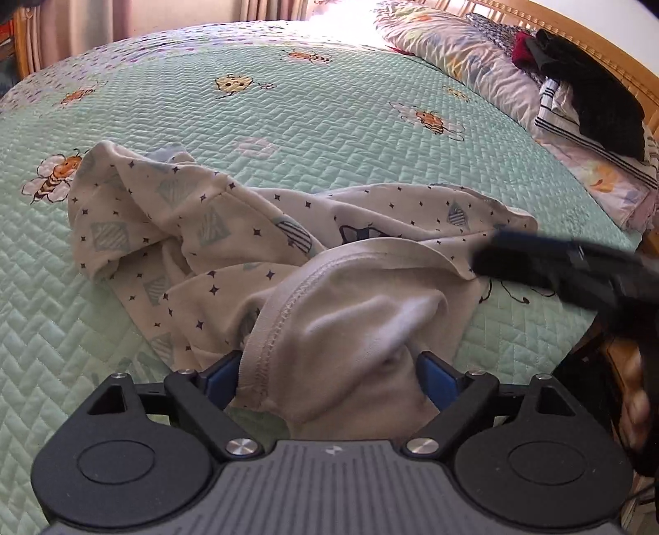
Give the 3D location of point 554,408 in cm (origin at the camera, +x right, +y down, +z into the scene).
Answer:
(6.9, 3.9, 7.2)

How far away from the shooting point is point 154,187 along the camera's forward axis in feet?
0.56

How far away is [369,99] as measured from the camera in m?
0.48

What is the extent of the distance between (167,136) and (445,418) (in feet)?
1.34

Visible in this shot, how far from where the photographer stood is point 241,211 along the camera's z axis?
6.65 inches

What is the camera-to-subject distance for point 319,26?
44.59 inches

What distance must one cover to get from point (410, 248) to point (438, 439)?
0.417 ft

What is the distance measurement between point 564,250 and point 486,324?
0.10m

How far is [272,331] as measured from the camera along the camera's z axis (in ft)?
0.41

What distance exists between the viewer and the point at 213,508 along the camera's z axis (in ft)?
0.13

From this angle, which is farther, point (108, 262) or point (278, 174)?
point (278, 174)

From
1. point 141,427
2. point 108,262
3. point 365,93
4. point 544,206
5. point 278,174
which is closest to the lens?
point 141,427

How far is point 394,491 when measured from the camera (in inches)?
1.84

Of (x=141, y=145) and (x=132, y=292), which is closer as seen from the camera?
(x=132, y=292)

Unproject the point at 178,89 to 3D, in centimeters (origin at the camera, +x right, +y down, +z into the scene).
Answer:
(-27.5, -34.8, 41.6)

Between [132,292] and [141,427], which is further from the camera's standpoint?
[132,292]

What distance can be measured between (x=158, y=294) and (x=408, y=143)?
1.217 ft

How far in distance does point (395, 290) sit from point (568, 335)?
23.3cm

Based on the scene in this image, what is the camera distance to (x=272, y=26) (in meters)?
1.02

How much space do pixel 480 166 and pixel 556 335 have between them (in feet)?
0.91

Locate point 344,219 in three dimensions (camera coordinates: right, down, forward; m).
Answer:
(0.008, -0.045, 0.211)

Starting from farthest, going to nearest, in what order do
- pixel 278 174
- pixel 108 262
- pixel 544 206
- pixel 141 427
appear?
pixel 544 206 > pixel 278 174 > pixel 108 262 > pixel 141 427

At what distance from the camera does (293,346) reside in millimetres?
124
